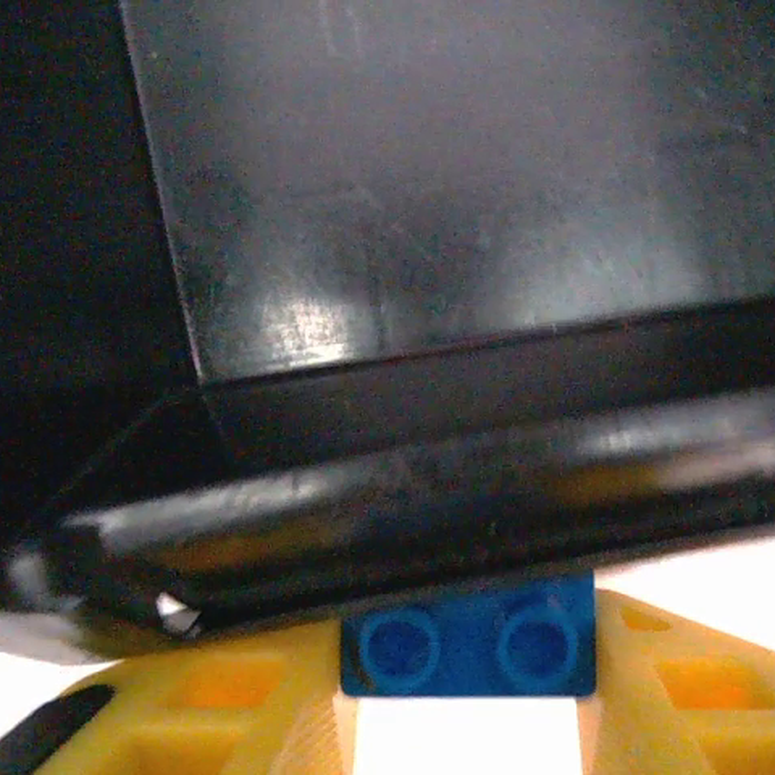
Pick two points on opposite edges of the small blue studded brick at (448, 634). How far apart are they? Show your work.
True size ≈ 3.0 cm
Opposite edges: (343, 634), (594, 634)
Size in pixels = 594 - 343 = 251 px
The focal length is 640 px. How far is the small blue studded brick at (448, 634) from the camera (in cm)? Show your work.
Distance from the camera = focal length × true size / size in pixels = 640 × 3.0 / 251 = 7.6 cm
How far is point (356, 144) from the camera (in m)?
0.093
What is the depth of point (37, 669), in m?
0.101
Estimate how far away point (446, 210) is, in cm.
9.5
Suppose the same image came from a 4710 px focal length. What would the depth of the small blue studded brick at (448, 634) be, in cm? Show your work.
Distance from the camera = focal length × true size / size in pixels = 4710 × 3.0 / 251 = 56.3 cm
